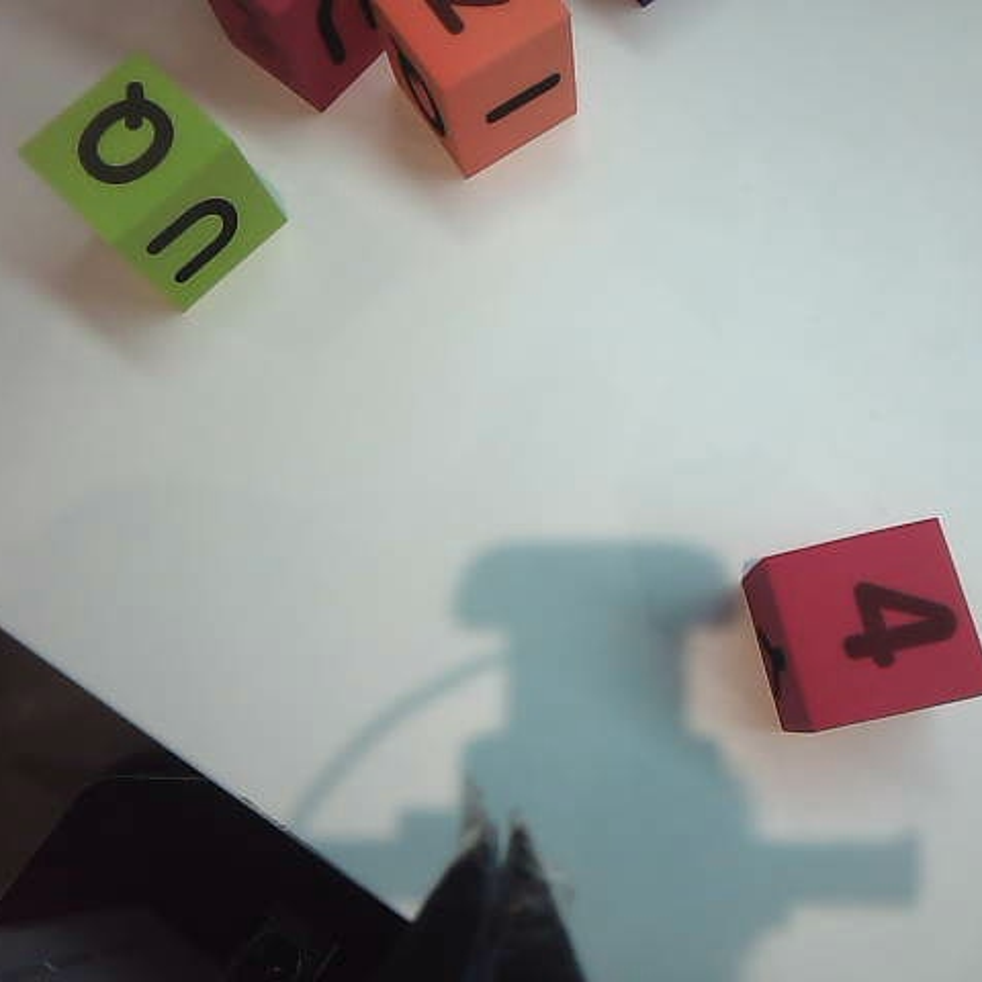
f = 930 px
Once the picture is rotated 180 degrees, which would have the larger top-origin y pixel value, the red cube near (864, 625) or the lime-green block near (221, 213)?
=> the lime-green block
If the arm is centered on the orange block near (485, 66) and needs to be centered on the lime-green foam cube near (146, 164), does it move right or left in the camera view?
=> left
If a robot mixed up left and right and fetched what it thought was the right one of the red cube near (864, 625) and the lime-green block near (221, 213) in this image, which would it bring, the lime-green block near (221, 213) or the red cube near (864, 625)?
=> the lime-green block
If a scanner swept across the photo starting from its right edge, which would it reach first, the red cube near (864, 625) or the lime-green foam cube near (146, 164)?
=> the red cube
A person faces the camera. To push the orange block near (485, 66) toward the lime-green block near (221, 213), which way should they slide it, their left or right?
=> right
